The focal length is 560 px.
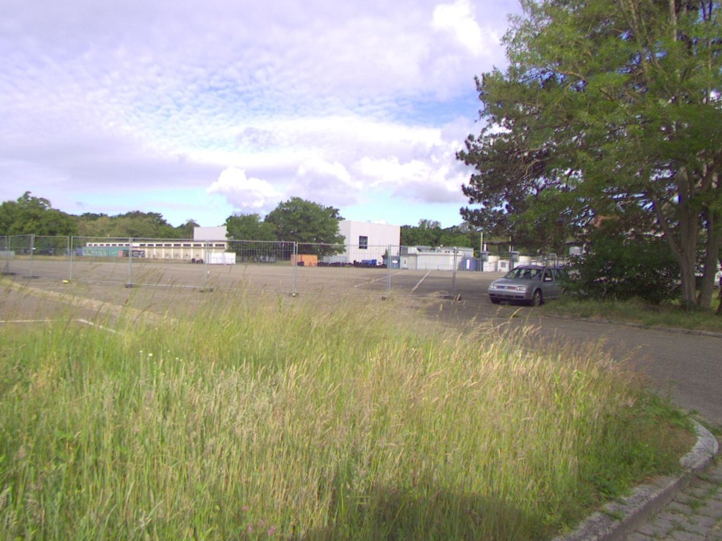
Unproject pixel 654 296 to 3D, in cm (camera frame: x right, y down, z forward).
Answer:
(915, 80, 1911)

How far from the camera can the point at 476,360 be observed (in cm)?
654

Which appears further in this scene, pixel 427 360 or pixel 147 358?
pixel 427 360

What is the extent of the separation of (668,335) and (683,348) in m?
2.33

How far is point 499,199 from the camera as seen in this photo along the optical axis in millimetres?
25914

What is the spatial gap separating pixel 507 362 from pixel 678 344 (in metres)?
6.54

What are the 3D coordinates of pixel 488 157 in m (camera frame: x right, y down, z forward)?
(5.72, -4.96, 26.81)

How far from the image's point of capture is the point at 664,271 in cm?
1926

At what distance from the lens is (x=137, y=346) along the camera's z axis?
5528 millimetres

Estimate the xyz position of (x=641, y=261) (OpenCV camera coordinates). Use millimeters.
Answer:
(8388, -262, 18280)

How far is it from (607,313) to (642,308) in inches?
34.6

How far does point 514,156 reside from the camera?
27.6 metres

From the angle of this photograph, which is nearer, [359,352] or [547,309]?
[359,352]

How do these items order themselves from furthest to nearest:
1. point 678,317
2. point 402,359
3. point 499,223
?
1. point 499,223
2. point 678,317
3. point 402,359

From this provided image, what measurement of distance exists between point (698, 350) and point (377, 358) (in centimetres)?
750

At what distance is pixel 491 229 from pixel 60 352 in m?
22.1

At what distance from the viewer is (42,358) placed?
4150 mm

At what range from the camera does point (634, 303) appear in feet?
58.9

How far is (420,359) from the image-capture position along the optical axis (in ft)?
21.0

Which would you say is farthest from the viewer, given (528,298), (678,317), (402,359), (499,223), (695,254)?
(499,223)

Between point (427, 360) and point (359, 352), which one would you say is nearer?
point (359, 352)

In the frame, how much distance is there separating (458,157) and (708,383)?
19636 mm

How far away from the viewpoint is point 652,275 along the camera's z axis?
2034 centimetres
